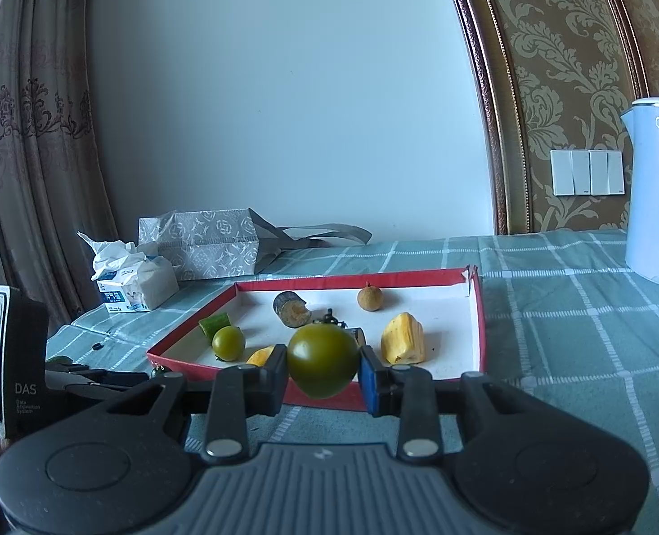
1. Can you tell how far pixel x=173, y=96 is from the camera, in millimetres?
It's about 851 mm away.
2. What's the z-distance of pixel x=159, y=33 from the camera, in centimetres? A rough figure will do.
Its depth is about 79 cm.
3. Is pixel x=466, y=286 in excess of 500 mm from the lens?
no
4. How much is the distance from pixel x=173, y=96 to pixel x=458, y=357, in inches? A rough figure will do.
About 40 in apart.
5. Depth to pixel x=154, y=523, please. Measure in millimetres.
About 34 mm.
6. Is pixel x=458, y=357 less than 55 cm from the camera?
yes
